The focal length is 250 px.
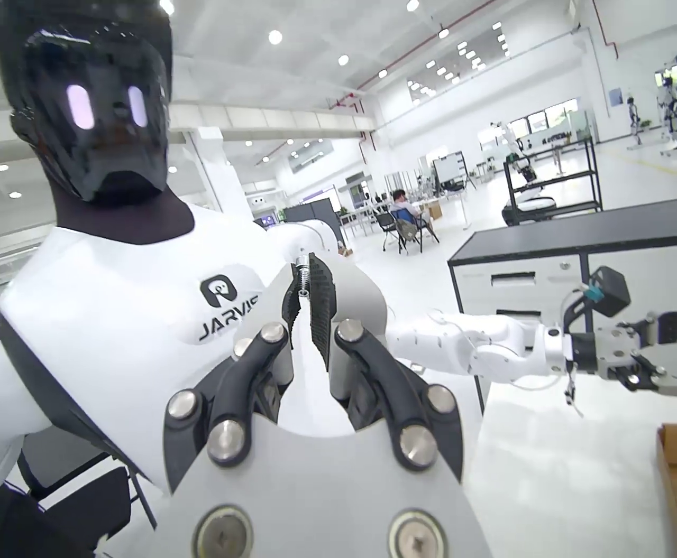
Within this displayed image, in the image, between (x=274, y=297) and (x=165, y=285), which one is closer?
(x=274, y=297)

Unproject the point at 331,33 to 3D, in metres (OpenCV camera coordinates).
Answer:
(0.123, -3.881, 3.907)

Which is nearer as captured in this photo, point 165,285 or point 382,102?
point 165,285

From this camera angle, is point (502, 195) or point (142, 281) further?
point (502, 195)

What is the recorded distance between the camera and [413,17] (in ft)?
12.91

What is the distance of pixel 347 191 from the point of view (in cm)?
628.5

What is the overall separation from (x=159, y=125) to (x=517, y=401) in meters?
0.80

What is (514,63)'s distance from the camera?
440.1 centimetres

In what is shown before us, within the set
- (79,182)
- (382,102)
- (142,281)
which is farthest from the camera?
(382,102)

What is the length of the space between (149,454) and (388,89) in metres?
7.62

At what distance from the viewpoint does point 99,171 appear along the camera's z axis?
0.25 m

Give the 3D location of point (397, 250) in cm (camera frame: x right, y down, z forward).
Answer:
(129.6, -37.7, 454.8)

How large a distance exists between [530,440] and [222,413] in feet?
2.06

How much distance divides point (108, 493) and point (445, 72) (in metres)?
7.70

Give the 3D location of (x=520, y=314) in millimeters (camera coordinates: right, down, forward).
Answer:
(599, 129, 740)

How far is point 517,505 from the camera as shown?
1.175 ft

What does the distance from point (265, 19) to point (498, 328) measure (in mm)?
4814

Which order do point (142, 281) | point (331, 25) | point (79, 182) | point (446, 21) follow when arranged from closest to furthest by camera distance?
1. point (142, 281)
2. point (79, 182)
3. point (331, 25)
4. point (446, 21)

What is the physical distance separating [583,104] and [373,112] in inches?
171.78

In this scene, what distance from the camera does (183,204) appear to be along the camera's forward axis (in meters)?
0.33

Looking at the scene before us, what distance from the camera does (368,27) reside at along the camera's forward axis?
3.96 m

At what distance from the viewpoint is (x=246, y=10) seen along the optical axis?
10.285 feet

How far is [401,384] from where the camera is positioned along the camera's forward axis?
0.229ft
